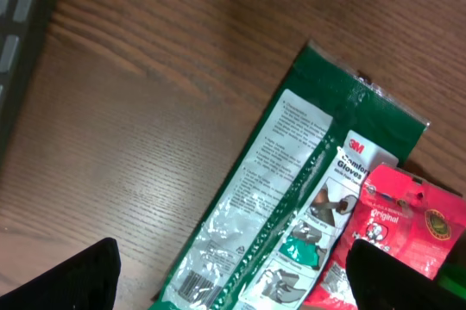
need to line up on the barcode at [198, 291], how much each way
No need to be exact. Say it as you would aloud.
Thirty-three millimetres to the left, then one hundred seventy-three millimetres down

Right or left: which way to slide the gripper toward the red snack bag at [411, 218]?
Right

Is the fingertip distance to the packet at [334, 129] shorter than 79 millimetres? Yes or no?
No

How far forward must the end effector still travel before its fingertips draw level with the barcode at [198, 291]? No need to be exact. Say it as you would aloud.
One hundred twenty millimetres

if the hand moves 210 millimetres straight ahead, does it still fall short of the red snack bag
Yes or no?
No

